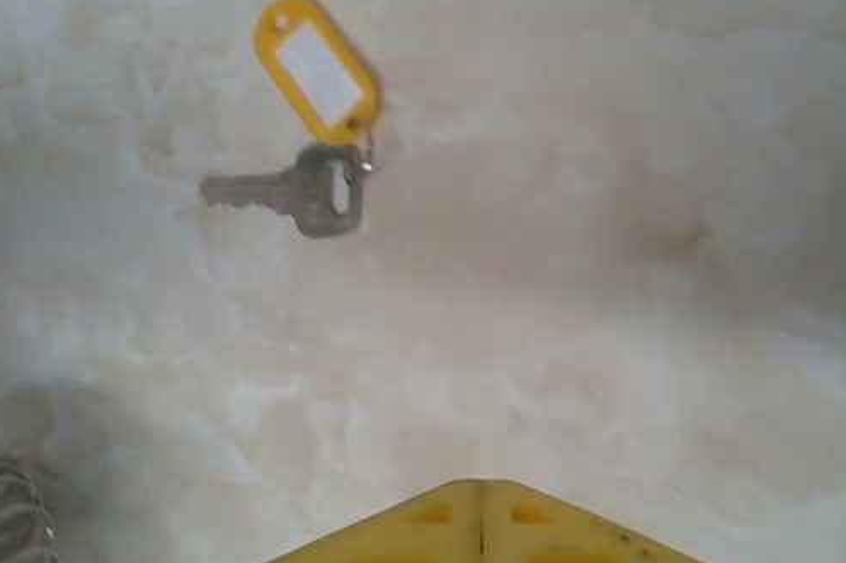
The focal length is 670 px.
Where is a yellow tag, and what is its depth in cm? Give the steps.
Position in the image: (322, 77)
Opposite edges: (285, 94), (349, 49)
Size in the image = √((349 − 285)² + (94 − 49)²) = 78 px
True size ≈ 2.2 cm
Distance from the camera = focal length × true size ÷ size in the image = 670 × 2.2 ÷ 78 = 18.9 cm
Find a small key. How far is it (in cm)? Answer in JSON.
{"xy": [300, 191], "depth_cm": 18.5}
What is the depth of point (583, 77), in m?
0.160
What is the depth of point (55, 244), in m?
0.215
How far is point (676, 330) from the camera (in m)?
0.152
